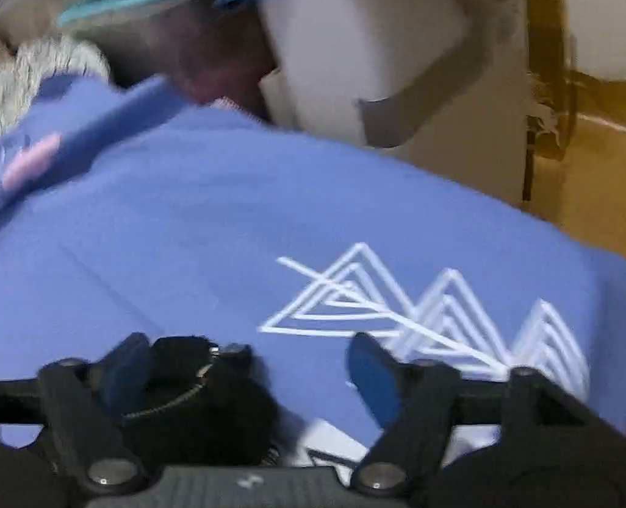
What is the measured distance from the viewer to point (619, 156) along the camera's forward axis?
1.067 meters

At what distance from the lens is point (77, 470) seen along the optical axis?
2.31 inches

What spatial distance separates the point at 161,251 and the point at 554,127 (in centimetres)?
102.3

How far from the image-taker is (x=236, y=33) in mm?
496

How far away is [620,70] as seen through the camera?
1043 millimetres

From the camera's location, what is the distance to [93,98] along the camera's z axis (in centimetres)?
54.2

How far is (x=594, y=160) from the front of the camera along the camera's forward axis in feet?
3.530

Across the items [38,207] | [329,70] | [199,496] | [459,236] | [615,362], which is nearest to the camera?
[199,496]

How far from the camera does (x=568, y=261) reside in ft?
0.790

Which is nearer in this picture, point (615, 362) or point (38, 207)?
point (615, 362)

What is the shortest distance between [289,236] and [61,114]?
42.0 centimetres

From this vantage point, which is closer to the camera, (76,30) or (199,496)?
(199,496)

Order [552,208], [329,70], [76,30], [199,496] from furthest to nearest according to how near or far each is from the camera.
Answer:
[552,208] → [76,30] → [329,70] → [199,496]

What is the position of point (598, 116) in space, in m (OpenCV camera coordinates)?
(0.835, -0.399, 1.176)

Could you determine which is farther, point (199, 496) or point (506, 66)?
point (506, 66)

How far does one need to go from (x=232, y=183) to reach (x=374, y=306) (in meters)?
0.171

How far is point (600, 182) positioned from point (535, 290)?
1.011 metres

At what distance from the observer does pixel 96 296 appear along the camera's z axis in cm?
35.2

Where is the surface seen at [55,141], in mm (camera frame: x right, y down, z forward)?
(-286, -130, 475)

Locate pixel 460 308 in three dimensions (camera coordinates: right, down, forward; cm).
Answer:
(7.6, 2.7, 23.8)

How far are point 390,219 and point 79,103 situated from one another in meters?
0.463

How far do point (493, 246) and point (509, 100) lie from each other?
0.423 m

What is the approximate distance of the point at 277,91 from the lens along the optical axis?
1.673 ft
